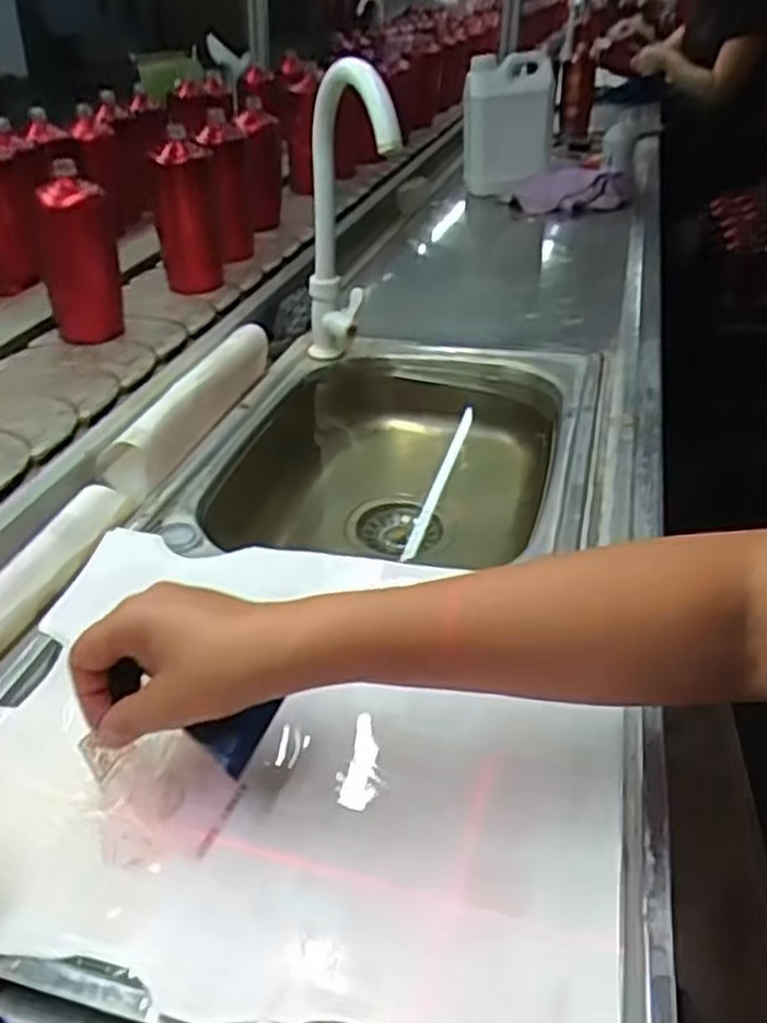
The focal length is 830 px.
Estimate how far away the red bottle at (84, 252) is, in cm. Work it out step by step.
Edges: (65, 158), (90, 346)
Actual size: about 21.4 cm
Size in pixels = sqrt((90 - 65)^2 + (346 - 158)^2) = 190 px
Distance from the camera = focal length * actual size / size in pixels = 830 * 21.4 / 190 = 93.5 cm
